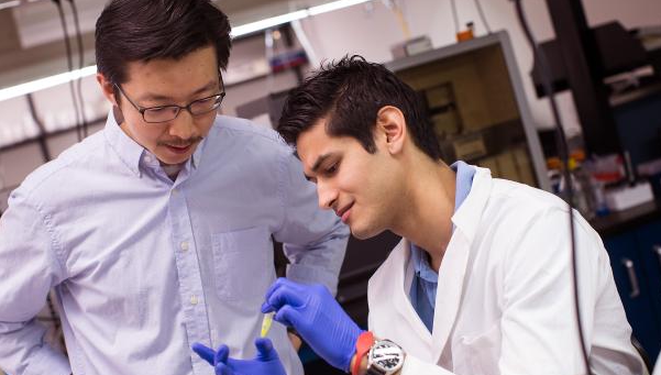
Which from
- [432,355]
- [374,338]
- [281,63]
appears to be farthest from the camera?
[281,63]

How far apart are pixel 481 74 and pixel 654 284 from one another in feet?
3.89

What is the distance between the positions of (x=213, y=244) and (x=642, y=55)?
106 inches

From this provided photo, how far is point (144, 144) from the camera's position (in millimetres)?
1867

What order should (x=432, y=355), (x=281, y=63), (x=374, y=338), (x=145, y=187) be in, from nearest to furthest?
(x=374, y=338) < (x=432, y=355) < (x=145, y=187) < (x=281, y=63)

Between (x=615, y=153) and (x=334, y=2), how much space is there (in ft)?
4.92

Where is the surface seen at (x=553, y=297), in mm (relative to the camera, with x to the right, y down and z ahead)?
(352, 173, 1385)

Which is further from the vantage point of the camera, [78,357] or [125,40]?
[78,357]

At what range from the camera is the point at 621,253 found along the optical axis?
11.5 feet

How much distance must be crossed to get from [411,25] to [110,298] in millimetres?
4703

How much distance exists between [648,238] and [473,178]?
212 centimetres

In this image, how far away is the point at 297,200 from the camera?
218 cm

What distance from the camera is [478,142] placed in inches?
152

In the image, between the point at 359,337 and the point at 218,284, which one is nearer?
the point at 359,337

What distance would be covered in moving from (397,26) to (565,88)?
2470 mm

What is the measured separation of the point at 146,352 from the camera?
1.97 meters

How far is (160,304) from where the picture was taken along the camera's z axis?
198 cm

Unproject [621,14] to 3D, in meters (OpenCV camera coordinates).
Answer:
(2.08, -1.23, 6.30)

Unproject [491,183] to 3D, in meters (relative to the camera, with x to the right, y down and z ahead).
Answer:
(0.30, -0.01, 1.64)

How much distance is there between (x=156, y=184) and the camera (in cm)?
200

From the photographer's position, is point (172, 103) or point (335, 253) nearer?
point (172, 103)

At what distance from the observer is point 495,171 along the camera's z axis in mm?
3876

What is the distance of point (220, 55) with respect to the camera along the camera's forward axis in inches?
72.2
